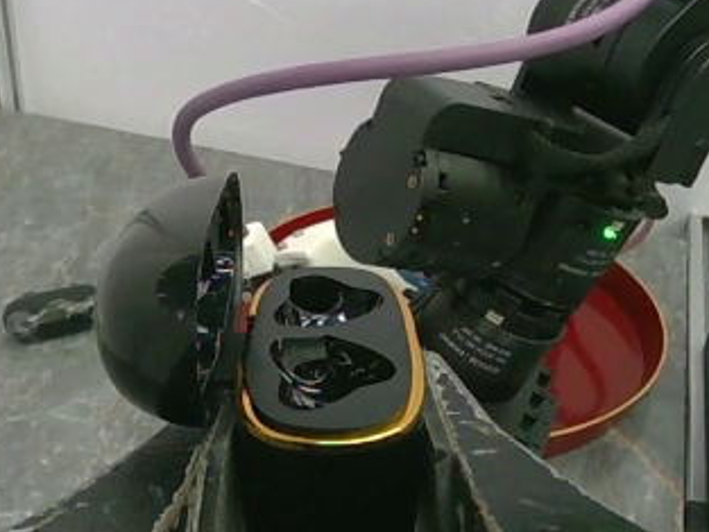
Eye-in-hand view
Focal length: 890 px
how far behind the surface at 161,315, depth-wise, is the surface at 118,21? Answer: The surface at 118,21 sits 0.778 m further back.
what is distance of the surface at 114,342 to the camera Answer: Roughly 0.119 m from the viewpoint.
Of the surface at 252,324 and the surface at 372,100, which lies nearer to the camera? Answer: The surface at 252,324 is nearer.
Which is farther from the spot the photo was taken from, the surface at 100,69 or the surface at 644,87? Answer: The surface at 100,69 is further away.
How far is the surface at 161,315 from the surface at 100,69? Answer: About 0.871 m.
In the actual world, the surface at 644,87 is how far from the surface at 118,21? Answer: approx 0.701 m
